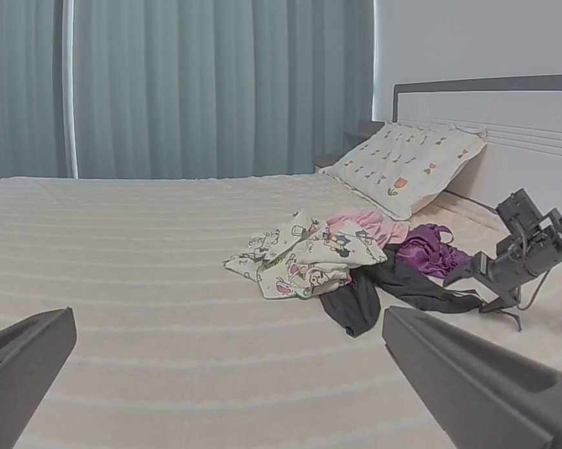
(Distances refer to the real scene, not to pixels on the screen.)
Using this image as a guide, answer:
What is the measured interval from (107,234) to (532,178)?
123.5cm

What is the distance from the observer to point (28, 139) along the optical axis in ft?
5.257

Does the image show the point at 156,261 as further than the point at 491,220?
No

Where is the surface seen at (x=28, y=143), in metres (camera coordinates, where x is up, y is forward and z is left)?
(0.423, 1.612, 1.485)

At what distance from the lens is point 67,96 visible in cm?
156.2

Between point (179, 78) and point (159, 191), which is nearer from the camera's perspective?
point (159, 191)

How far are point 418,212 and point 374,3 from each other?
135.2 cm

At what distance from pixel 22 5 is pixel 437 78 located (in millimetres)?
2261

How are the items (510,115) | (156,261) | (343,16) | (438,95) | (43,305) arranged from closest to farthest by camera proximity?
(43,305) < (156,261) < (510,115) < (438,95) < (343,16)

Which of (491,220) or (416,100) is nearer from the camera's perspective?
(491,220)

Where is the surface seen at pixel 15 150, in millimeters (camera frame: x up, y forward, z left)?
(381, 1614, 1593)

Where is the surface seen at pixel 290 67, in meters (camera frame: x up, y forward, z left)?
(0.882, 1.778, -0.073)

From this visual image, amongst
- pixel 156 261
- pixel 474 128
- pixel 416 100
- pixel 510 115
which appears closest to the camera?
pixel 156 261

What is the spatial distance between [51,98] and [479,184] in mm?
2125

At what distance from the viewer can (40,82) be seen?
4.917 ft

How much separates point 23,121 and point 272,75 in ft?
4.967

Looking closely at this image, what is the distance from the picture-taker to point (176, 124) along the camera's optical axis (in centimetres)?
175.8

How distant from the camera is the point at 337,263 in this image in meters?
0.660

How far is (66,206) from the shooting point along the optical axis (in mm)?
1065

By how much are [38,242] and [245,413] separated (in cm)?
72.0

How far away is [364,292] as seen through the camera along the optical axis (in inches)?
25.67

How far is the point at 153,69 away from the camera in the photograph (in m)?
1.622

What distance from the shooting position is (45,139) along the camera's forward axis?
1620 millimetres
